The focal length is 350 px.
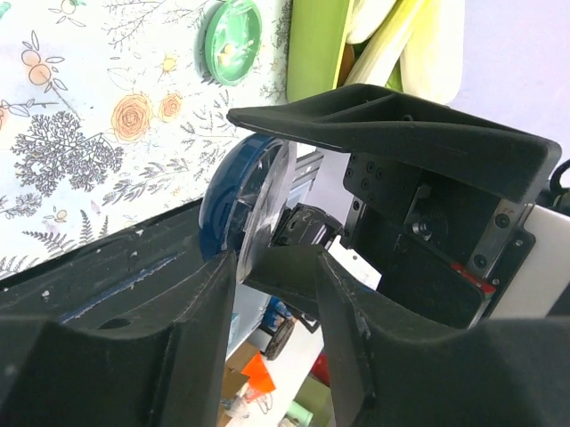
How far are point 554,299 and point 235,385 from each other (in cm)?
219.8

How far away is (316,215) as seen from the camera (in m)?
0.498

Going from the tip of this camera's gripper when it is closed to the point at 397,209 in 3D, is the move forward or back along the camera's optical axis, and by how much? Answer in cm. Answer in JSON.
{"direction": "forward", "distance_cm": 2.9}

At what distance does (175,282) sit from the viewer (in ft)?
1.520

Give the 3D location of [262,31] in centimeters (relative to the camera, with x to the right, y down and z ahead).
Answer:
(-1.5, -17.9, 33.4)

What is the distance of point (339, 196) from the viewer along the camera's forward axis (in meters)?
0.798

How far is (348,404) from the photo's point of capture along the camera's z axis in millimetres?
75

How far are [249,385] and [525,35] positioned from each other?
2.216 metres

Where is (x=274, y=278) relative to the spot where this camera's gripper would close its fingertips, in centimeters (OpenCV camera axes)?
(0.0, 1.5, 3.5)

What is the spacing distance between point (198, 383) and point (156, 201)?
291mm

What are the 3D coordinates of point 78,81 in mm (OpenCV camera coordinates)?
(-128, -87, 222)

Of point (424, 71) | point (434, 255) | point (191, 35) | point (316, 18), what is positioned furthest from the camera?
point (424, 71)

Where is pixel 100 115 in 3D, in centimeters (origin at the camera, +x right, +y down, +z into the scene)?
(-12.7, -7.3, 24.7)

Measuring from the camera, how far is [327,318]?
0.105 meters

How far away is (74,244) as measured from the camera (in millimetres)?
282

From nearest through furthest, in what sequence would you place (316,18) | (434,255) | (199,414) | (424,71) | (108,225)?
(199,414)
(434,255)
(108,225)
(316,18)
(424,71)

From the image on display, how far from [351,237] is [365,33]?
281mm

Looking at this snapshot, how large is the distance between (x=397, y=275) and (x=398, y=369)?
0.453 feet

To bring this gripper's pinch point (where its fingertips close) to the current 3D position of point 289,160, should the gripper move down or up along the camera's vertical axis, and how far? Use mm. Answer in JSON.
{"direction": "up", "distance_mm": 45}

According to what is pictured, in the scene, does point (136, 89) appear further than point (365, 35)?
No

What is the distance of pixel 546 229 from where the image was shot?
0.133 m

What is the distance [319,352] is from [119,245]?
9.111 ft

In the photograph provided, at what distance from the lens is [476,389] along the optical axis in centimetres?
3.2

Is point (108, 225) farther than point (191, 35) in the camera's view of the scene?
Yes

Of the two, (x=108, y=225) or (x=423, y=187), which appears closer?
(x=423, y=187)

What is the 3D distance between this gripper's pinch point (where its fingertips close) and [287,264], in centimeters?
4.9

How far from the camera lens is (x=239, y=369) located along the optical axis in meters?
2.209
